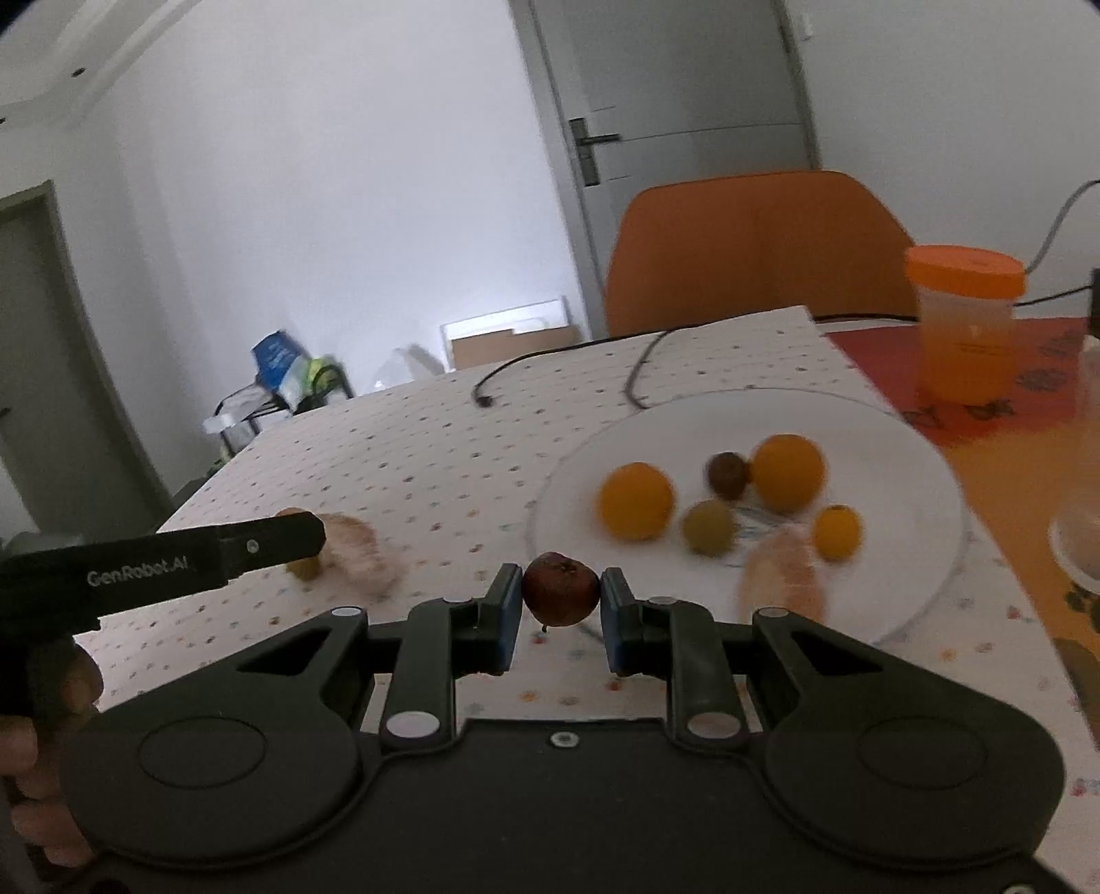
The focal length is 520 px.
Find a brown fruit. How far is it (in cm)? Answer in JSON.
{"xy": [727, 470], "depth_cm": 26.6}
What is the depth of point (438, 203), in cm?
157.9
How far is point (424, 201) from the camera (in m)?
1.58
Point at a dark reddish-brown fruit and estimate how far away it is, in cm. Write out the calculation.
Position in the image: (559, 588)
Opposite edges: (534, 615), (584, 565)
Apparent span = √((584 - 534)² + (615 - 565)²) = 71 px
Actual span ≈ 1.8 cm
Depth = focal length × actual span / apparent span = 520 × 1.8 / 71 = 13.2 cm
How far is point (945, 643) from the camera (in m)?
0.16
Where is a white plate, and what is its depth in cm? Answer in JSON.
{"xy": [887, 473], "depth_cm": 22.9}
